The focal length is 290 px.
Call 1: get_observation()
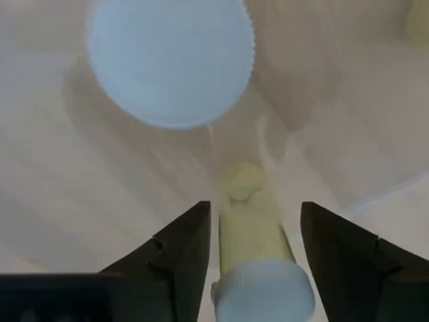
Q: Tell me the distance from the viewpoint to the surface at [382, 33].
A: around 106 millimetres
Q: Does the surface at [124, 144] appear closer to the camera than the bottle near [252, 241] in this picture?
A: no
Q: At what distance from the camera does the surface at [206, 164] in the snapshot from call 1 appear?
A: around 130 millimetres
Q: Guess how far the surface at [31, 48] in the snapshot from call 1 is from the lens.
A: around 107 millimetres
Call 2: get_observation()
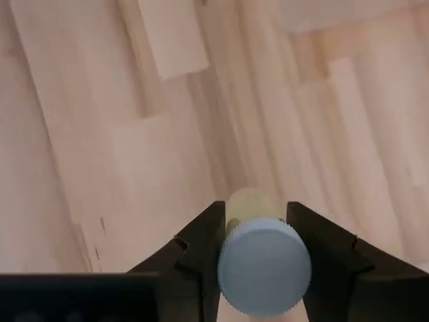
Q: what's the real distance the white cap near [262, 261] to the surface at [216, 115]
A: around 174 millimetres
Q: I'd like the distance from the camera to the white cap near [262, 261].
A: around 76 millimetres
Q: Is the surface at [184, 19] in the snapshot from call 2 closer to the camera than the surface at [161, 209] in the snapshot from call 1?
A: no
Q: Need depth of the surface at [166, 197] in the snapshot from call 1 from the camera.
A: around 138 millimetres
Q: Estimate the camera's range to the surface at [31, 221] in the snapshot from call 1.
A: around 143 millimetres
